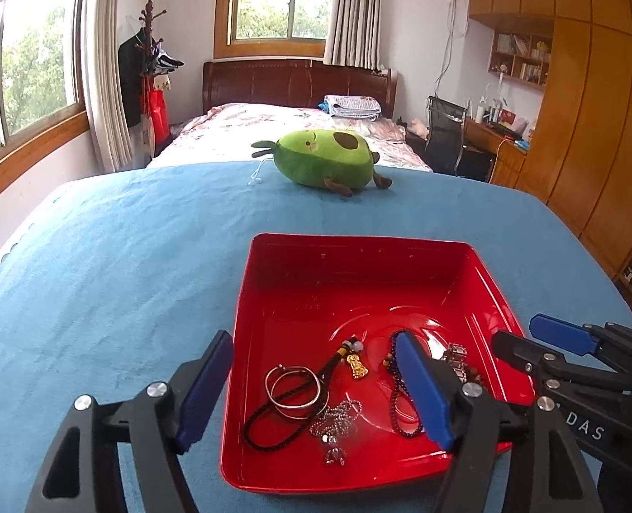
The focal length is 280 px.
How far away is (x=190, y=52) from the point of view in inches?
75.06

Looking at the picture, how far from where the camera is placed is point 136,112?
1.626 metres

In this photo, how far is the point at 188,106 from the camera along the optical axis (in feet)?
7.330

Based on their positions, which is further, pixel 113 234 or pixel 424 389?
pixel 113 234

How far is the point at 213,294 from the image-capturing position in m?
0.296

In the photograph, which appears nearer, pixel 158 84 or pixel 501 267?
pixel 501 267

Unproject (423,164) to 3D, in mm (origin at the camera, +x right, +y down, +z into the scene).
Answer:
(696, -599, 1642)

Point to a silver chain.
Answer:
(336, 426)

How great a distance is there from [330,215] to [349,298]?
0.164m

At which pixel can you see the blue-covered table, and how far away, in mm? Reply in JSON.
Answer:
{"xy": [110, 285], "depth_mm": 287}

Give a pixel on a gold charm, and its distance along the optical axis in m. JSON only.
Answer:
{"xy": [356, 367], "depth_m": 0.241}

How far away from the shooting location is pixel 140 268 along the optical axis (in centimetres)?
31.7

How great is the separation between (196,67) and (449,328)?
285.9 cm

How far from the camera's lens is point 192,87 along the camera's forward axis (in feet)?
6.981

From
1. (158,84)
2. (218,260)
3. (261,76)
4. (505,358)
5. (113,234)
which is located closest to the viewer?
(505,358)

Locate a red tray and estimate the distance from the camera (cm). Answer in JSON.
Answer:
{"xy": [350, 267], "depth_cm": 31.1}

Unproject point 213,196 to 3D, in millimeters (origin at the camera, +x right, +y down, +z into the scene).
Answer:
(-181, -108, 462)

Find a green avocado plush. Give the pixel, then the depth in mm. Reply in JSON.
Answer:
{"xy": [324, 157], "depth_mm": 453}

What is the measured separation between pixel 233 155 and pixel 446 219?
1.301m

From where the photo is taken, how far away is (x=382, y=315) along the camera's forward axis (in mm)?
296

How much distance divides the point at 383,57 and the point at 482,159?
1.356 m

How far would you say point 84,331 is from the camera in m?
0.231
